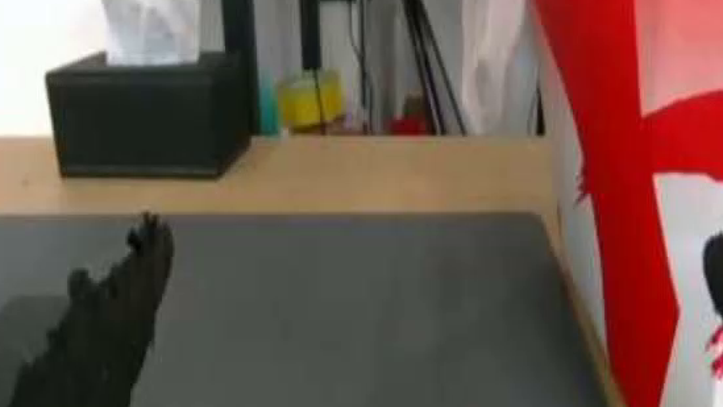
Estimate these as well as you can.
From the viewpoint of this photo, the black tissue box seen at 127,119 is 72cm away.
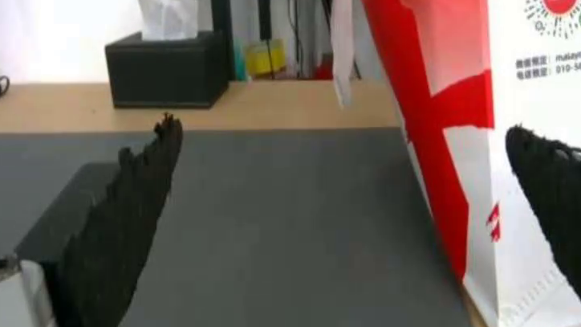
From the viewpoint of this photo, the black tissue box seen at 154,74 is 74cm away.
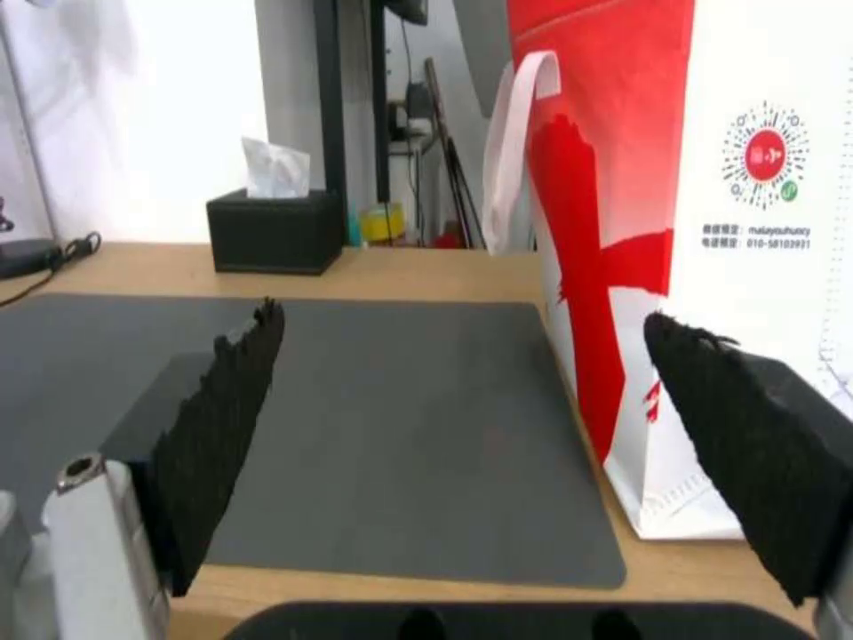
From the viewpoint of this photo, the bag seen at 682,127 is 24cm away.
